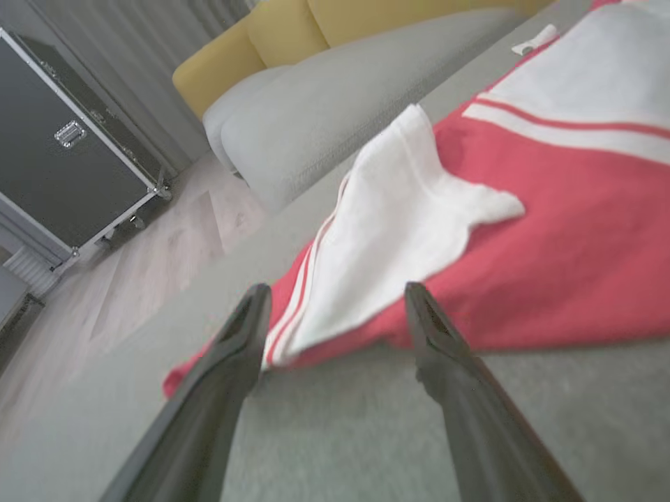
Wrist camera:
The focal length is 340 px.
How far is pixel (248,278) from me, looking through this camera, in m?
0.272 m
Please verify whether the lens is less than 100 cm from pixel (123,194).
No
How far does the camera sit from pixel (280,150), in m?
0.620 m
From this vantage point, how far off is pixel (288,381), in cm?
17.0 cm
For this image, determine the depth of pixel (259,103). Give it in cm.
105.2 cm
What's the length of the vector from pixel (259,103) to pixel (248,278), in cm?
92.4 cm
